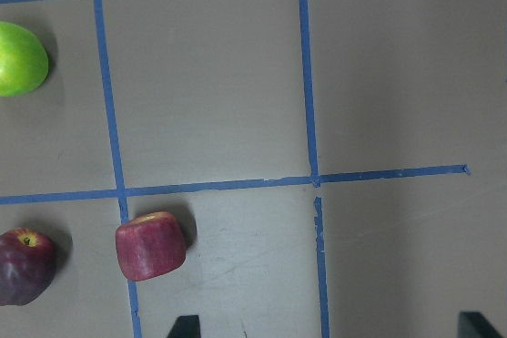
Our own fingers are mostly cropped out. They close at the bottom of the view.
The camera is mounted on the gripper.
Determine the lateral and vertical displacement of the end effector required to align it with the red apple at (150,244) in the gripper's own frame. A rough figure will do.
left 17 centimetres, down 6 centimetres
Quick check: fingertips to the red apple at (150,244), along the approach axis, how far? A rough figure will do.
29 centimetres
